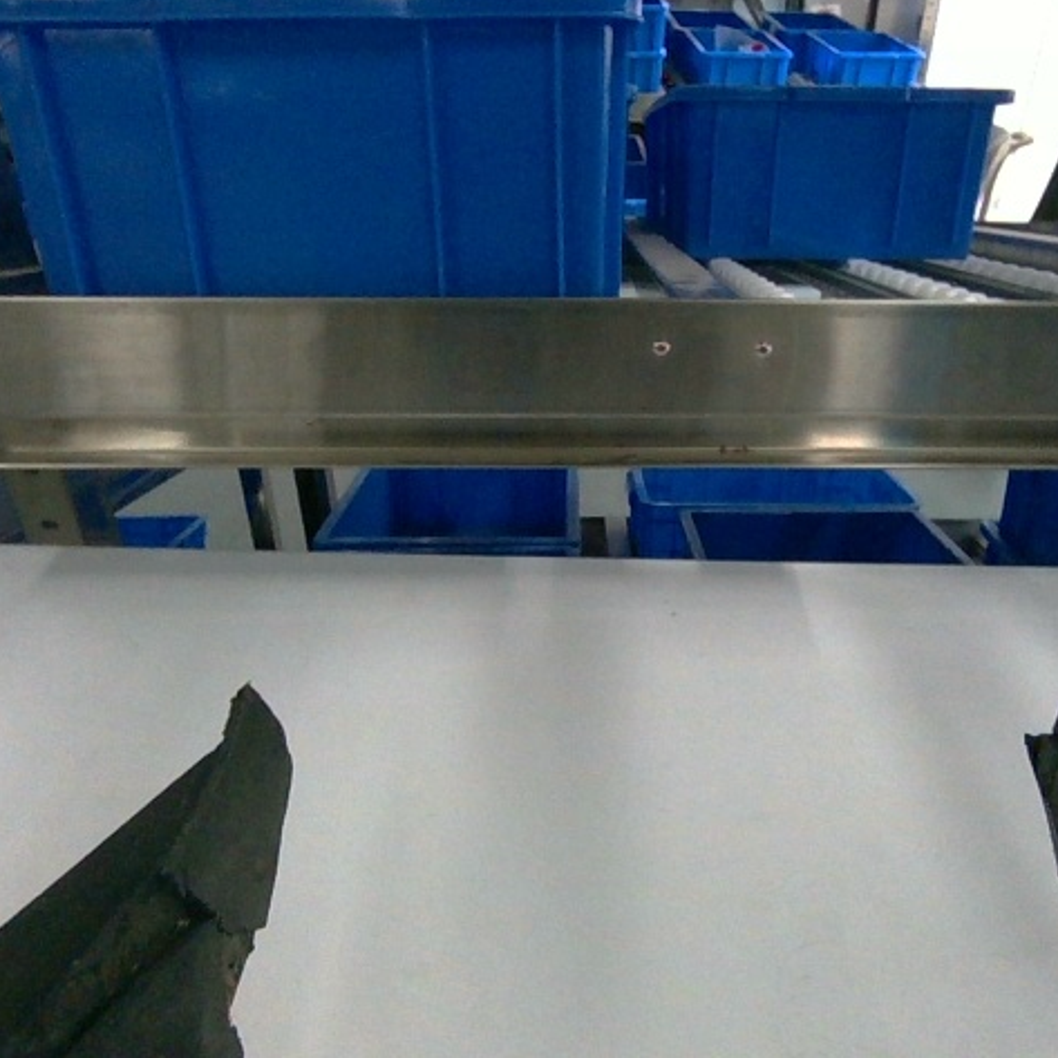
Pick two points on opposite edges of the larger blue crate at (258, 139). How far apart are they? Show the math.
True span ≈ 32.8 cm
Edge pixels: (12, 139), (622, 139)
Span in the image = 622 − 12 = 610 px
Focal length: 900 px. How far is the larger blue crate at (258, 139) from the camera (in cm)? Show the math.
Depth = focal length × true span / span in the image = 900 × 32.8 / 610 = 48.4 cm
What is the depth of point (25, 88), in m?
0.464
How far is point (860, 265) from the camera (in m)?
0.965
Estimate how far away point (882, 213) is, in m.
0.969
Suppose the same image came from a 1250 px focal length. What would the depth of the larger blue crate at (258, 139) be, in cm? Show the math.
Depth = focal length × true span / span in the image = 1250 × 32.8 / 610 = 67.2 cm
